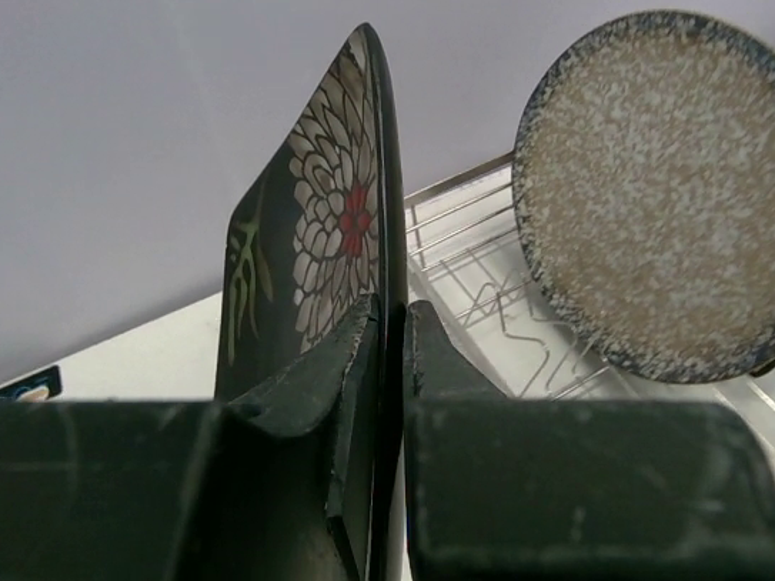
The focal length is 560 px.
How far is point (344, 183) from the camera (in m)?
0.18
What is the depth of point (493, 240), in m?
0.59
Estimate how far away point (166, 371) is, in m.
0.51
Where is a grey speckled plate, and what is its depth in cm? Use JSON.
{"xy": [678, 174], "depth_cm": 40.2}
